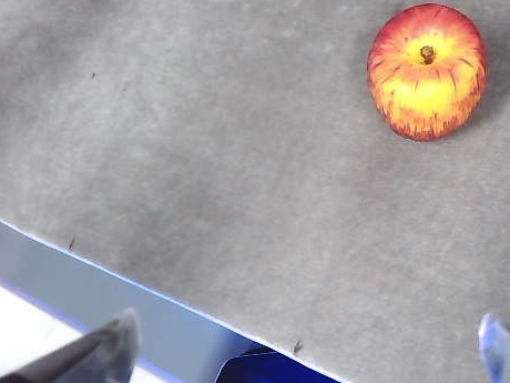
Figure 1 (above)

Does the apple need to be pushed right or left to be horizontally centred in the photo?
left
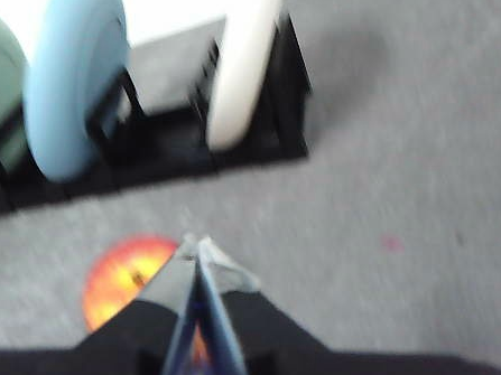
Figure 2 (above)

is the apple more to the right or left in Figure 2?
left
